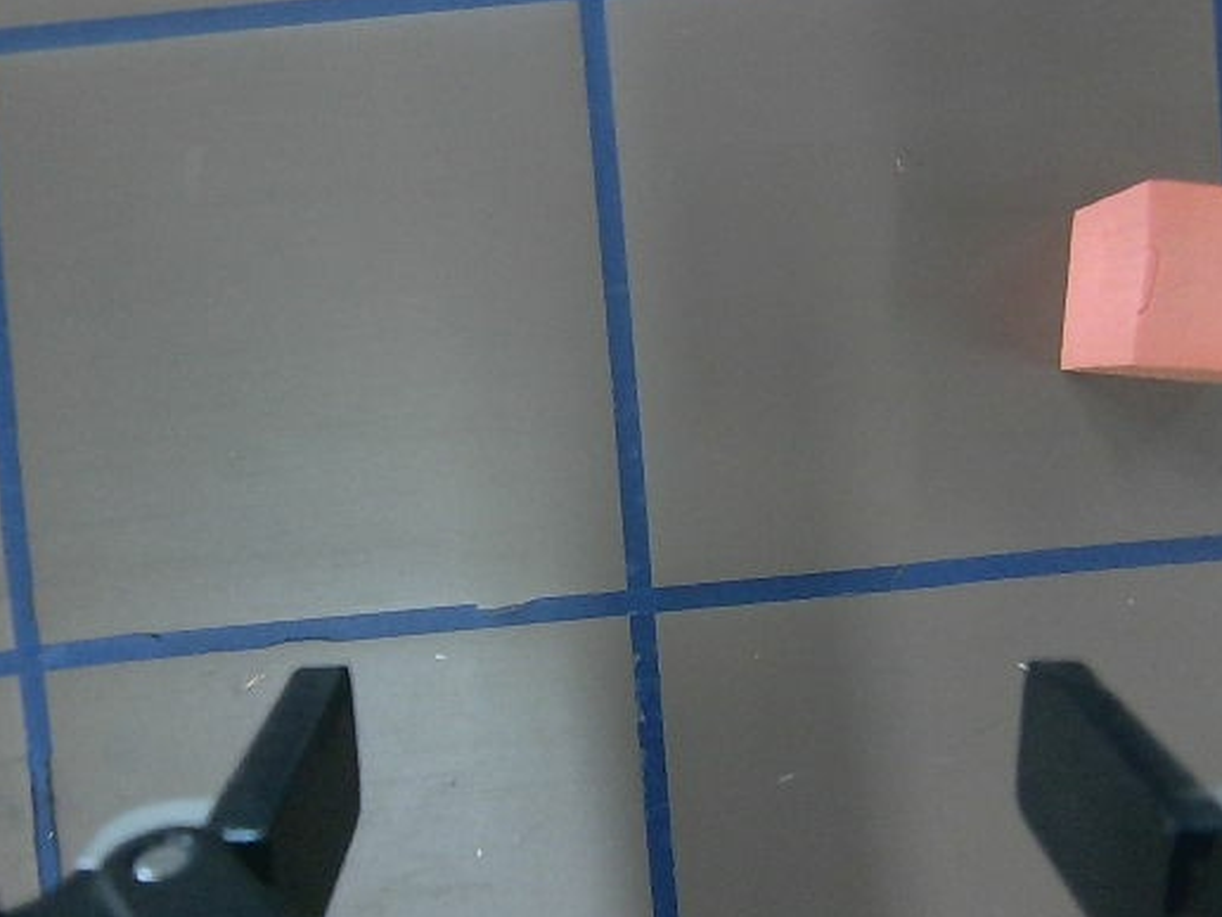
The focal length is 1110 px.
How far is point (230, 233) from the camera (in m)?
0.425
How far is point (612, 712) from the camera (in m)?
0.430
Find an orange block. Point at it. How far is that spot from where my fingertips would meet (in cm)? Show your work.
Where the fingertips would meet: pixel (686, 696), depth ≈ 15.9 cm
Orange block: pixel (1190, 283), depth ≈ 36.6 cm
Forward = object depth - fingertip depth = 36.6 - 15.9 = 20.7 cm
Right of the fingertips ≈ 18.2 cm
Down from the fingertips ≈ -8.6 cm
Total distance = √(forward² + right² + down²) = √(20.7² + 18.2² + (-8.6)²) = 28.9 cm
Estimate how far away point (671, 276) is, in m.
0.425
